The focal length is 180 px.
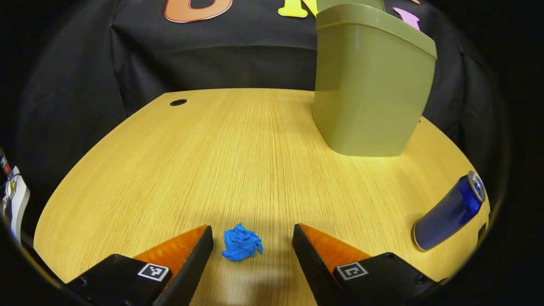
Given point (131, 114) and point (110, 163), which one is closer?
point (110, 163)

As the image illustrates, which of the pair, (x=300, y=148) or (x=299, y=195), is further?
(x=300, y=148)

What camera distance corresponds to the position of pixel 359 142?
24.4cm

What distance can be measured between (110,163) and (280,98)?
429mm

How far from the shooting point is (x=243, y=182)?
8.11 inches

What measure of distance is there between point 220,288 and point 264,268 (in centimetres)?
4.6

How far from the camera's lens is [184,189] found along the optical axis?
19.0 cm

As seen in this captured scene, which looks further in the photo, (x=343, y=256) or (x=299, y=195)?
(x=299, y=195)

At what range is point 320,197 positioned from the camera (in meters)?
0.194

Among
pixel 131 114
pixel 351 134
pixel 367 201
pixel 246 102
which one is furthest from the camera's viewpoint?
pixel 131 114

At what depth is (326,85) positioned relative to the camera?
0.258 m

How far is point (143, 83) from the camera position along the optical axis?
505mm

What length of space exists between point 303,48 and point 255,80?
0.221 metres

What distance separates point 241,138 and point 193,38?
1.645ft

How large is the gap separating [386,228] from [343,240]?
65mm

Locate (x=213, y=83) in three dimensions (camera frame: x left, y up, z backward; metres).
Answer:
(0.205, 0.292, -0.561)

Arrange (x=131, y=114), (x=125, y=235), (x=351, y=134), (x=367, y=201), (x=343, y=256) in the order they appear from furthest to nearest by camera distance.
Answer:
(x=131, y=114)
(x=351, y=134)
(x=367, y=201)
(x=125, y=235)
(x=343, y=256)

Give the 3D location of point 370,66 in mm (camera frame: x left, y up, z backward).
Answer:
(-122, 121, -163)

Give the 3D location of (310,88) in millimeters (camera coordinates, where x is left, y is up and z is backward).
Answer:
(-147, 275, -605)

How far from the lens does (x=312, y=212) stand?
178 mm

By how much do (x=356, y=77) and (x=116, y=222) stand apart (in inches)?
14.30

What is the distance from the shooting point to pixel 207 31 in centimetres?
42.7

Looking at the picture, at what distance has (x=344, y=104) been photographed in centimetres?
21.7
